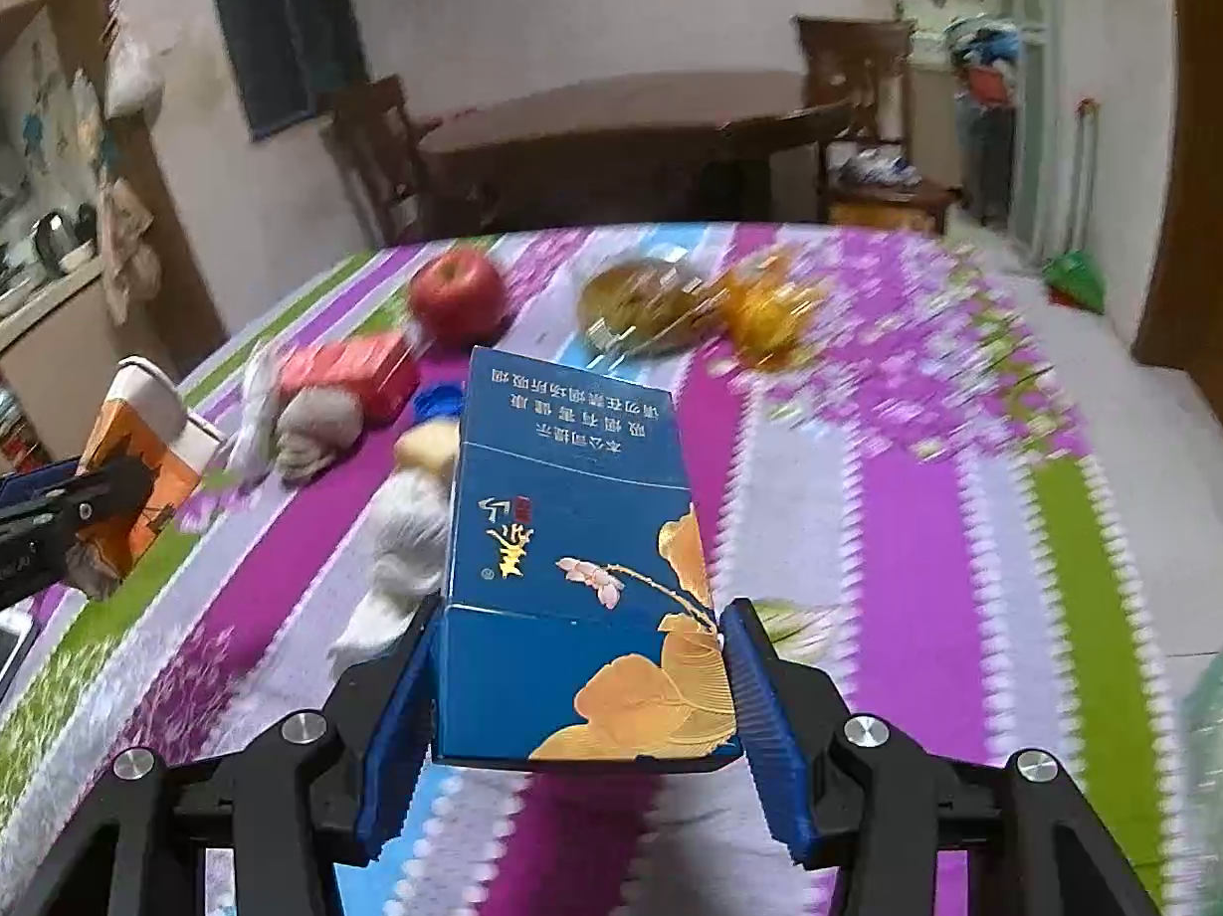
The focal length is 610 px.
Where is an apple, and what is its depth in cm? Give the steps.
Position in the image: (458, 294)
Edge pixels: (422, 326), (499, 275)
Size in the image = sqrt((499 - 422)^2 + (326 - 275)^2) = 92 px
Physical size ≈ 6.8 cm
Distance = focal length * physical size / size in the image = 610 * 6.8 / 92 = 45.1 cm
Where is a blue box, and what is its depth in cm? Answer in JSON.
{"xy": [579, 644], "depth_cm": 10.8}
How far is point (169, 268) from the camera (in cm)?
132.4
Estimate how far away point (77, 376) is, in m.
1.233
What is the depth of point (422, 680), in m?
0.093
